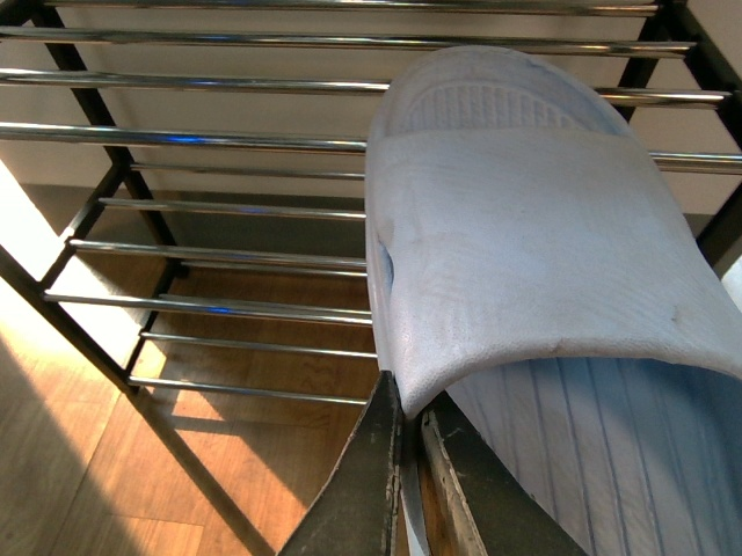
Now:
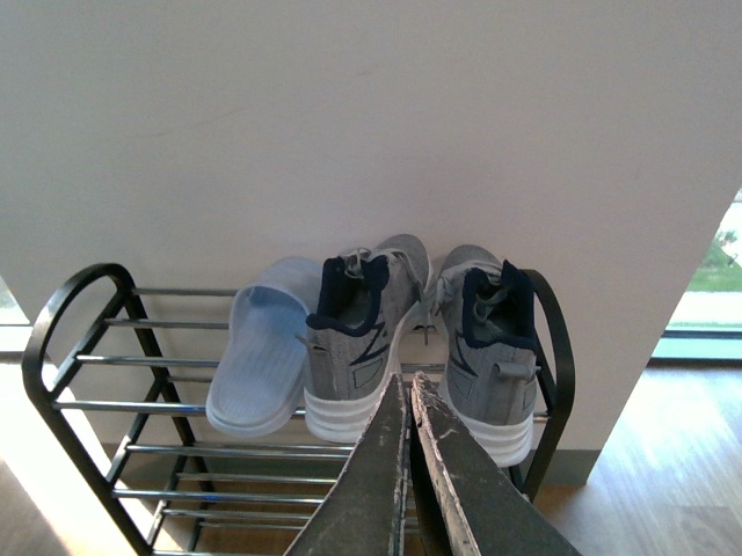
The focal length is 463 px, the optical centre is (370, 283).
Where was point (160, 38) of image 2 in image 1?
out of view
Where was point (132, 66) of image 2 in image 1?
out of view
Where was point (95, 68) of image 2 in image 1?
out of view
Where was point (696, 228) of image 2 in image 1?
out of view
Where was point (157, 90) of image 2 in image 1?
out of view
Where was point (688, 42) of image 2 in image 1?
out of view
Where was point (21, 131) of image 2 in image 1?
out of view
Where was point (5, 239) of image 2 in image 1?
out of view
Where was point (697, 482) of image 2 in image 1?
out of view
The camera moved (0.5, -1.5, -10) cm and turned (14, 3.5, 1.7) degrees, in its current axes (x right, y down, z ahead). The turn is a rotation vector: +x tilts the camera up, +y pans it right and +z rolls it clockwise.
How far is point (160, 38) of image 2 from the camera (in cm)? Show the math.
Same point in image 1: out of view, so can't triangulate
Estimated depth ≈ 43.4 cm
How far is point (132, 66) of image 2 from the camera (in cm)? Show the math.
Same point in image 1: out of view, so can't triangulate
Estimated depth ≈ 45.0 cm
